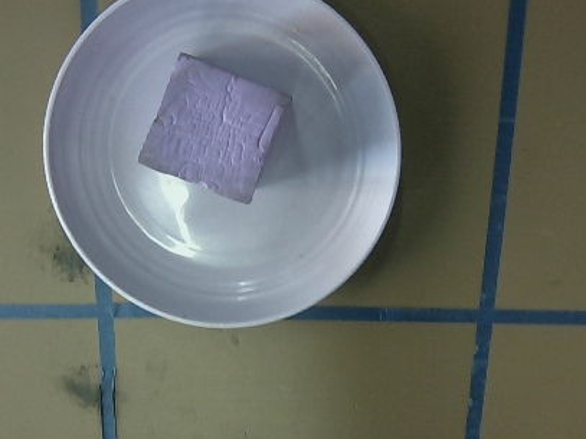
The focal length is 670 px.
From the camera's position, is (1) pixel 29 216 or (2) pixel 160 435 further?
(2) pixel 160 435

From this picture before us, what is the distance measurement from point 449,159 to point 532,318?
0.379ft

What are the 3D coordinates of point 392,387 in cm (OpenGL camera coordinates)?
(6.4, -10.9, -42.7)

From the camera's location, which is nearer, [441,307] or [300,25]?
[300,25]

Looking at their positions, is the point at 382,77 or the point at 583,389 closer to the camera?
the point at 382,77

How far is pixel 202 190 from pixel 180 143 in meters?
0.061

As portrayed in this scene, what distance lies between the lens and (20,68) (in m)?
0.382

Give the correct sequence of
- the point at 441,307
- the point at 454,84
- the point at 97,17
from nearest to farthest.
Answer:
1. the point at 97,17
2. the point at 454,84
3. the point at 441,307

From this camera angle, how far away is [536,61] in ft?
1.274

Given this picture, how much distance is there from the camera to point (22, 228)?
15.78 inches

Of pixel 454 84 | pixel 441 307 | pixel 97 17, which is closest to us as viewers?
pixel 97 17

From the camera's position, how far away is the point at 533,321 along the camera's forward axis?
420 millimetres

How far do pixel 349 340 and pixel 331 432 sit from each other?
6.6cm

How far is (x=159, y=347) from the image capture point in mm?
418

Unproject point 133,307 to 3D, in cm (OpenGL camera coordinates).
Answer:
(-10.0, -5.5, -41.2)

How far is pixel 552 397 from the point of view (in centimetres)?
43.1

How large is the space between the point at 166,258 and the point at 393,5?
0.645 feet

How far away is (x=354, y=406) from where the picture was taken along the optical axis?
0.429 m

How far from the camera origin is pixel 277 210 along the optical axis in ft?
1.313

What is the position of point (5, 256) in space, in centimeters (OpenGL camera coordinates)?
(-17.7, -2.3, -40.4)

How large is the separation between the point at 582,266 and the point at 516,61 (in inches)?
5.20

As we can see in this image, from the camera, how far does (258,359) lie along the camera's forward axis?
42.1cm

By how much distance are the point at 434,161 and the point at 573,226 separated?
0.095m
